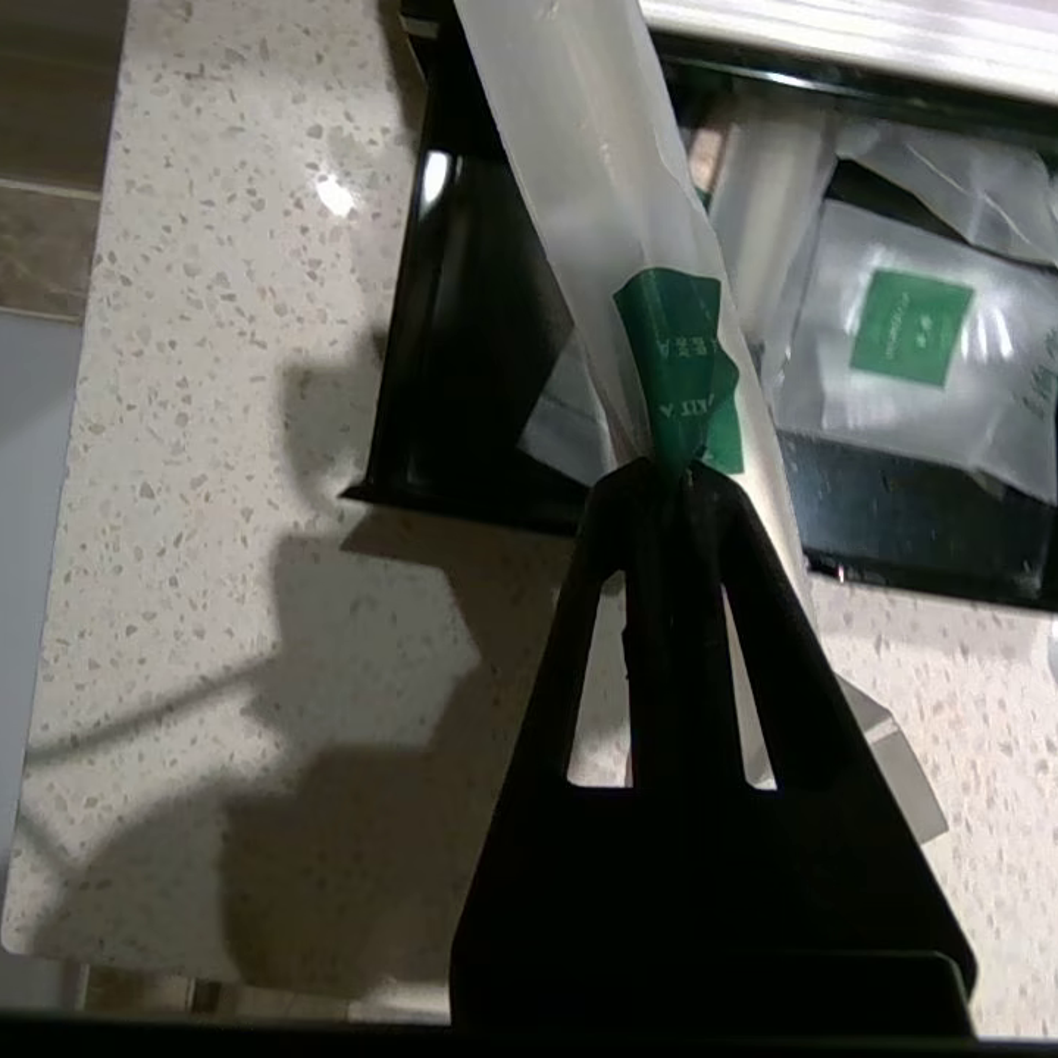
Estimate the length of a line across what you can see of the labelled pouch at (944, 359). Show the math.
Real span ≈ 7.7 cm
Opposite edges: (800, 311), (1056, 397)
Span in pixels = sqrt((1056 - 800)^2 + (397 - 311)^2) = 270 px
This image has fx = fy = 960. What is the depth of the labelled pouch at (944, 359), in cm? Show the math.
Depth = focal length * real span / span in pixels = 960 * 7.7 / 270 = 27.4 cm
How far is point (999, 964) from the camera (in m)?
0.30
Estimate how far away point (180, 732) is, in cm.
29.8
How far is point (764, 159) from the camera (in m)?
0.27
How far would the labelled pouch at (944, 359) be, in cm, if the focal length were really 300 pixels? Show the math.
Depth = focal length * real span / span in pixels = 300 * 7.7 / 270 = 8.6 cm
